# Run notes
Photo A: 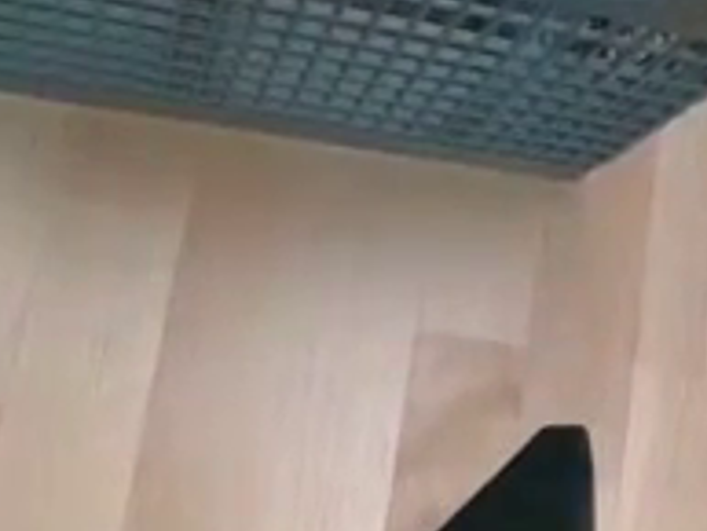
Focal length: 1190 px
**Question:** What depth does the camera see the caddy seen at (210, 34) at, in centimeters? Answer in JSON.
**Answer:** {"value_cm": 39.0}

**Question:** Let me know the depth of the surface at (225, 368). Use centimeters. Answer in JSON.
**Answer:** {"value_cm": 45.6}

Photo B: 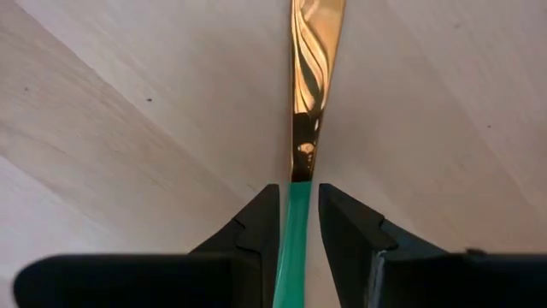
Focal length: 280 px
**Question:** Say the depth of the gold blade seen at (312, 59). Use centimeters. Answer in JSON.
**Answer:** {"value_cm": 10.7}

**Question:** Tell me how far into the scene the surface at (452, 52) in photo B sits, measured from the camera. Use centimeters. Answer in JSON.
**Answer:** {"value_cm": 11.5}

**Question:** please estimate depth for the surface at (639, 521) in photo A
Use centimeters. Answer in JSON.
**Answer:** {"value_cm": 47.6}

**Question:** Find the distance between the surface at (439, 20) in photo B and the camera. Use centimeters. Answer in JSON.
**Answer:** {"value_cm": 11.1}

